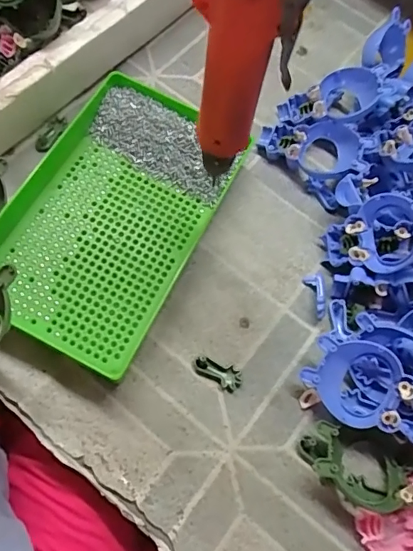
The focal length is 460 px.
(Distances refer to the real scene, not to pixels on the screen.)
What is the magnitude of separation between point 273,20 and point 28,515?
371mm

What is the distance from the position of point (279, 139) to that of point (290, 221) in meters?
0.083

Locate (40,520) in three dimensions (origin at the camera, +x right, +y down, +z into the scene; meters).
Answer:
(-0.126, 0.185, 0.349)

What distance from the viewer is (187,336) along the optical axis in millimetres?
381

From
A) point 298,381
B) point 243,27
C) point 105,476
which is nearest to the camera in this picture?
point 243,27

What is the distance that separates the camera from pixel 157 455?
1.125 feet

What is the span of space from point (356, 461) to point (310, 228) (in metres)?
0.196

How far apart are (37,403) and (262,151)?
0.995 ft

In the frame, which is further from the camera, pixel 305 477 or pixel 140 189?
pixel 140 189

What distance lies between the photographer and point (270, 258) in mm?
413

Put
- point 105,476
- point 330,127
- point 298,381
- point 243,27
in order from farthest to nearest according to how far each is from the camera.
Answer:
point 330,127
point 298,381
point 105,476
point 243,27

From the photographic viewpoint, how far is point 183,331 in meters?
0.381

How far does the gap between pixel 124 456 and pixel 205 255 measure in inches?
6.84

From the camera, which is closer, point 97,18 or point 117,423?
point 117,423

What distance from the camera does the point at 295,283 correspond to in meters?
0.405

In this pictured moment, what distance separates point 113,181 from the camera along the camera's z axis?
0.406 meters

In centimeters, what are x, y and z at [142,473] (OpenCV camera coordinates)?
(-4.7, 14.2, 33.7)

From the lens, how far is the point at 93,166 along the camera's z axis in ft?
1.342

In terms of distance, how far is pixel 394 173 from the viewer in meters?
0.424

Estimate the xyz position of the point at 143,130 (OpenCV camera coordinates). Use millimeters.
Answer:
(-57, -131, 413)

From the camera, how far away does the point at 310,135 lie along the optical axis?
1.478ft

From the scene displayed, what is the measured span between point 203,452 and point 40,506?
0.437 ft

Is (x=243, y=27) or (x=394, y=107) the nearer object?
(x=243, y=27)
